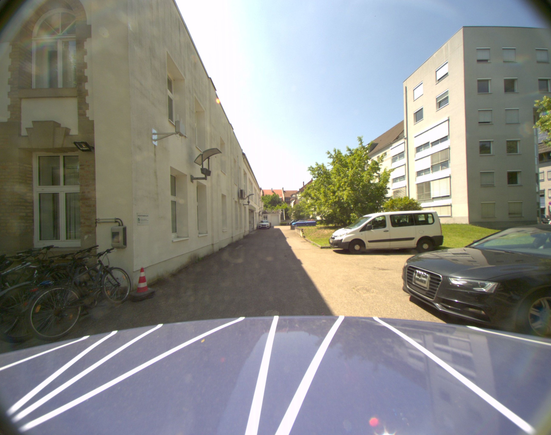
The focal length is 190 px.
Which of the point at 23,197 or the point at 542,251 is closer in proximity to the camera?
the point at 542,251

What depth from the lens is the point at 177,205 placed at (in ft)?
22.6

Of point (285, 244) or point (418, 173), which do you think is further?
point (418, 173)

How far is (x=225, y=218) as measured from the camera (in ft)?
41.4

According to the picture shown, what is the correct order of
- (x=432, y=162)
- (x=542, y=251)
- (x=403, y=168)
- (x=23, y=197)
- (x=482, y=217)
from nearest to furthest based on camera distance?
1. (x=542, y=251)
2. (x=23, y=197)
3. (x=482, y=217)
4. (x=432, y=162)
5. (x=403, y=168)

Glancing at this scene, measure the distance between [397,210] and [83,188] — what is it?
2465 cm

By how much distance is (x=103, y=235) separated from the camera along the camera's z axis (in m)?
4.14

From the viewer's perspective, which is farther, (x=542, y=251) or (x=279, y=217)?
(x=279, y=217)

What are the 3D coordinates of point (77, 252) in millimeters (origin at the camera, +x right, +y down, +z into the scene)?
(-4627, 755, 4507)

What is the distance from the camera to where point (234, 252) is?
10.7m

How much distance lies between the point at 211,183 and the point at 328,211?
33.2ft

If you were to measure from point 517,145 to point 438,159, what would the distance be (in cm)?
617

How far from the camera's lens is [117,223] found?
4164 mm

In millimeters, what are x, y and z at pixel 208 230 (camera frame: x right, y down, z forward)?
(-3223, 515, 9117)

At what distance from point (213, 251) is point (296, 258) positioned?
4136mm

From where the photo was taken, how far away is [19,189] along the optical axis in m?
4.35

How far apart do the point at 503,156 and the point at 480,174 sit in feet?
9.41

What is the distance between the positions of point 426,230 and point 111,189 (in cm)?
1110

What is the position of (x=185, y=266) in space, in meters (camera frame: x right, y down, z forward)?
(-3.17, 1.61, 6.71)

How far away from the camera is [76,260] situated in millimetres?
3537

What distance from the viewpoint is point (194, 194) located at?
7.64m

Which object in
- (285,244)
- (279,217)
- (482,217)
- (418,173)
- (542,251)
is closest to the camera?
(542,251)

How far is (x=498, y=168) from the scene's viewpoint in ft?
62.8
